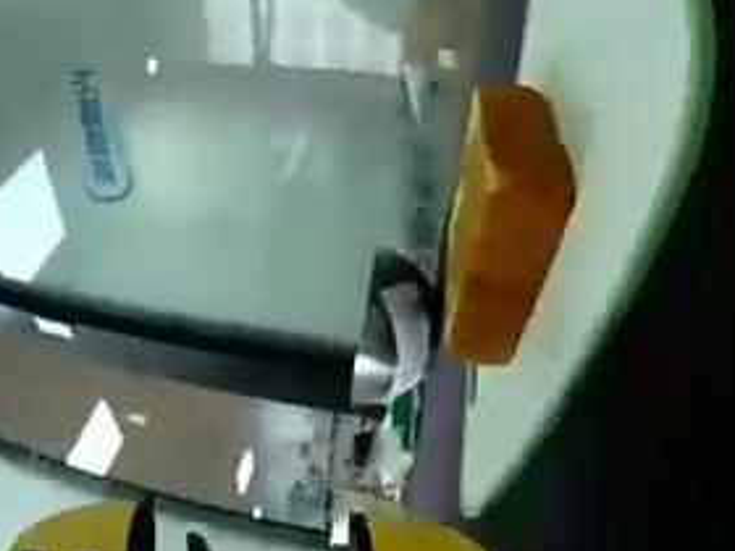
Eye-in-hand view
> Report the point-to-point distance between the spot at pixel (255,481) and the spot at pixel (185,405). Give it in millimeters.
391 millimetres.
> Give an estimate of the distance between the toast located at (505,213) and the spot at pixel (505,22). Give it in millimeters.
264 millimetres.
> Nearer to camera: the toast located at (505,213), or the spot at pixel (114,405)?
The toast located at (505,213).
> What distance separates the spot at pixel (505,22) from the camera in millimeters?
394 millimetres.
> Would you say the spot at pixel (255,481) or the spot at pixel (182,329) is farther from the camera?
The spot at pixel (255,481).
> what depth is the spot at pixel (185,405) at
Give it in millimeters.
1413 millimetres.
